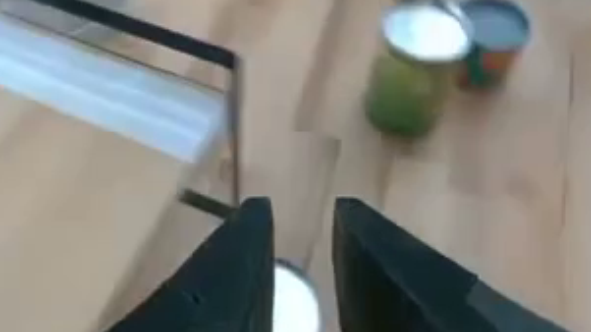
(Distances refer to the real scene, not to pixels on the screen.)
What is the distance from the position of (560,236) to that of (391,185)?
0.421 feet

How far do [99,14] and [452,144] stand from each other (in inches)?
12.19

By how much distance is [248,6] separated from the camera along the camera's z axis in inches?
23.49

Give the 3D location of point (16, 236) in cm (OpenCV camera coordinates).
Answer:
(-13.6, 3.5, 30.4)

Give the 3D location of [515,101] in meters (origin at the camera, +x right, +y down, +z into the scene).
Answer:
(0.188, -0.057, 0.559)

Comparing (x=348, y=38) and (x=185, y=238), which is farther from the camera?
(x=348, y=38)

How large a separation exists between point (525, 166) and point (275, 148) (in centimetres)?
20.0

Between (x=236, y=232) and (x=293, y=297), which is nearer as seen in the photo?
(x=236, y=232)

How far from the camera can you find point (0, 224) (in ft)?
1.006

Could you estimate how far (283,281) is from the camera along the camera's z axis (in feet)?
1.175

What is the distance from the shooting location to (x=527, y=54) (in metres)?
0.591

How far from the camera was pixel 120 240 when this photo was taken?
12.07 inches

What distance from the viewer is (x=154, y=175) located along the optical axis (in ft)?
1.072

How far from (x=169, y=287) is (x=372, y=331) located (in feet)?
0.092

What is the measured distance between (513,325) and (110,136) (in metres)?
0.298

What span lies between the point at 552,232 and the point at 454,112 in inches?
4.83

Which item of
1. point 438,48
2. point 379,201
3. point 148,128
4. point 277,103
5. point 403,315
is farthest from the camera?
point 277,103

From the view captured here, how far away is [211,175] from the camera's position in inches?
19.57

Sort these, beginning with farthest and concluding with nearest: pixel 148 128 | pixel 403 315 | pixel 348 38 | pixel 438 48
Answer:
pixel 348 38 → pixel 438 48 → pixel 148 128 → pixel 403 315

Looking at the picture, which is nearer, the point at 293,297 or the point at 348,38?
the point at 293,297

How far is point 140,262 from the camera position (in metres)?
0.306

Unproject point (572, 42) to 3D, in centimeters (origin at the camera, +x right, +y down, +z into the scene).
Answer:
(25.6, -11.6, 60.2)

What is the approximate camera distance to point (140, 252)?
30.5cm
